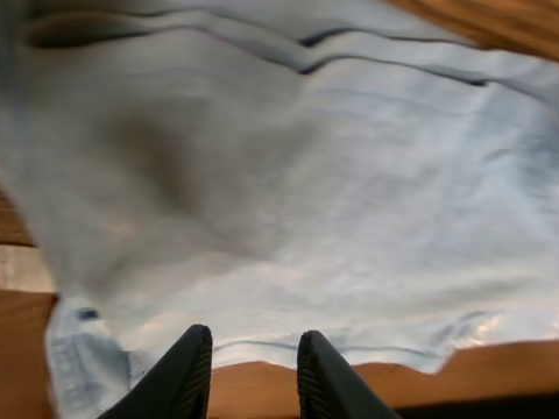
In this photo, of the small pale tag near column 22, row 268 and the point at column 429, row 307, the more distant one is the point at column 429, row 307.
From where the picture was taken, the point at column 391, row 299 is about 167 mm away.
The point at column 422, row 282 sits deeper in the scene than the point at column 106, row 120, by 64 mm.
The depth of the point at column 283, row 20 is 94 mm.
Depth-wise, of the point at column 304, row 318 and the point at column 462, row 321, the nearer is the point at column 304, row 318.
